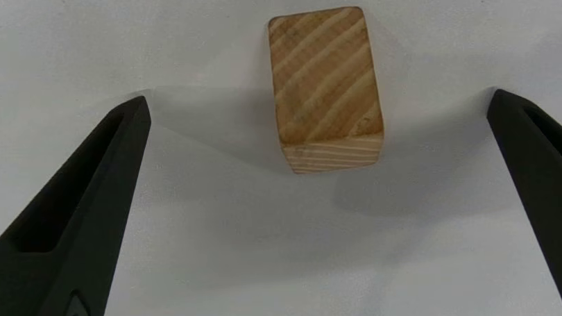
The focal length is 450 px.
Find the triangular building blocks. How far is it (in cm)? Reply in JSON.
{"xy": [324, 88], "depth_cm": 10.8}
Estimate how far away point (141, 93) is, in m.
0.127
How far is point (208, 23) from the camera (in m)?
0.117
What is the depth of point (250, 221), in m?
0.148
